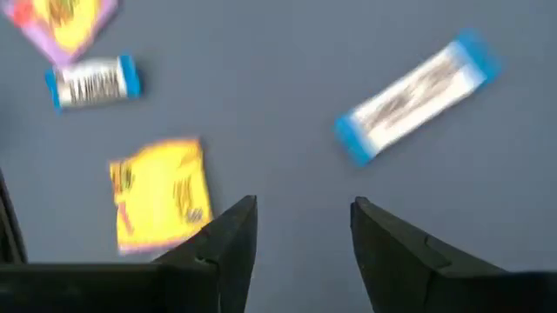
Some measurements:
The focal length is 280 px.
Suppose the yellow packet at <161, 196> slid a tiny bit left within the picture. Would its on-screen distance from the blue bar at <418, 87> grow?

yes

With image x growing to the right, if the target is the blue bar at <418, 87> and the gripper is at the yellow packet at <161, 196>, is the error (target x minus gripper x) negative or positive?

positive

